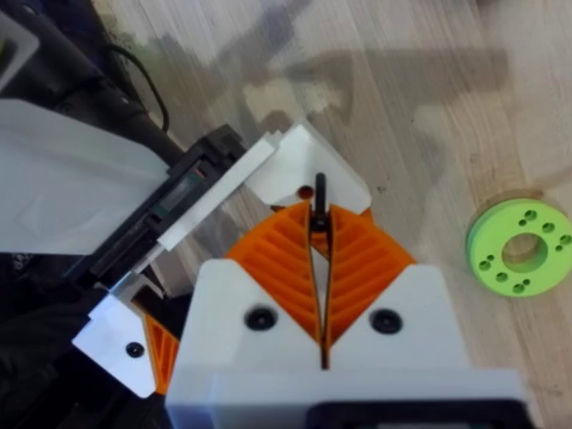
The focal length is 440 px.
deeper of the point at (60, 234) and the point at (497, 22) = the point at (497, 22)
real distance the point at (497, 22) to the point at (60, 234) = 13.2 in
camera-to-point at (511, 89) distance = 13.5 in
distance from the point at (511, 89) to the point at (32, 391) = 59.5 in
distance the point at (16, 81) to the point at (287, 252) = 5.6 in
